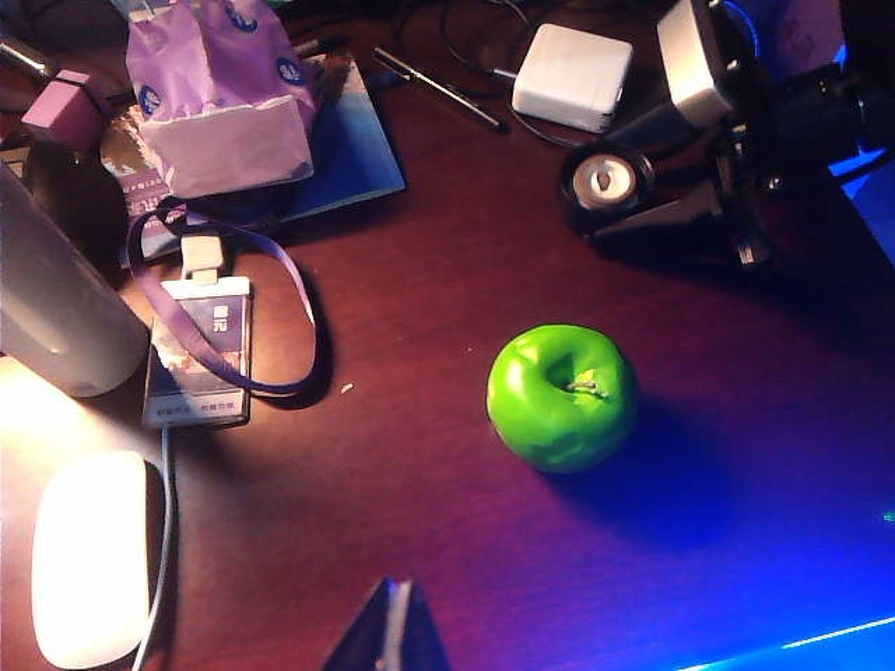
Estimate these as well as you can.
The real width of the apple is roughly 77 mm.
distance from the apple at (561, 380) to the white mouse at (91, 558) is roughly 267 mm
